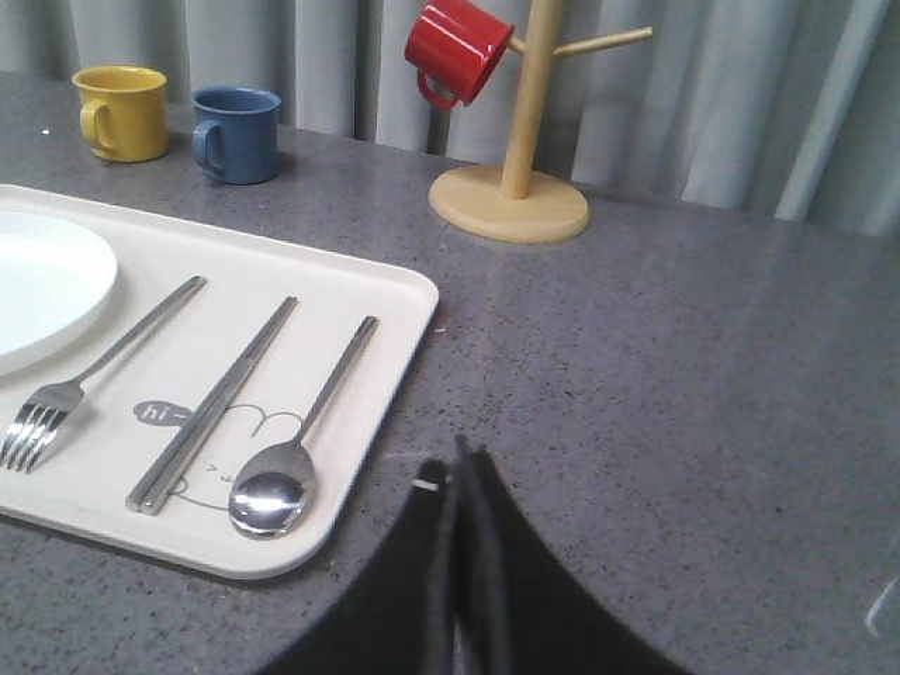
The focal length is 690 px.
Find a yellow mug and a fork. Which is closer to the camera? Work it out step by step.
Yellow mug: at (123, 97), depth ~ 60.5 cm
Fork: at (48, 407), depth ~ 34.0 cm
Depths: 34.0 < 60.5
Closer to the camera: fork
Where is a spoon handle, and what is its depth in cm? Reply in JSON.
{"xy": [370, 322], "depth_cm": 45.4}
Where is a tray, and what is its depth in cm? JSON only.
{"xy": [138, 400], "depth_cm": 37.4}
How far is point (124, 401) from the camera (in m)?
0.371
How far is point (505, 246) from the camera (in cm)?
57.5
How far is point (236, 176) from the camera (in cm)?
61.4
